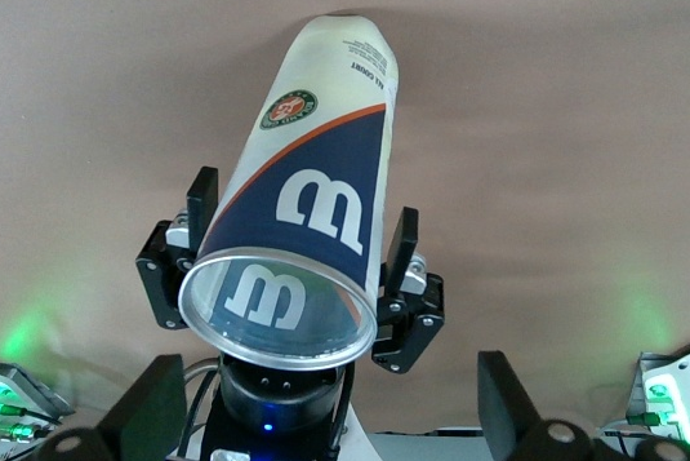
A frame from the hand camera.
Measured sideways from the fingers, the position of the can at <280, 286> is 2.3 centimeters to the left.
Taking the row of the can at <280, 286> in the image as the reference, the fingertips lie below it.
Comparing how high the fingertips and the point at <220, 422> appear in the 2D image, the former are higher.
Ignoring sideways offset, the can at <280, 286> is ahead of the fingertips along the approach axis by 4.2 centimeters.
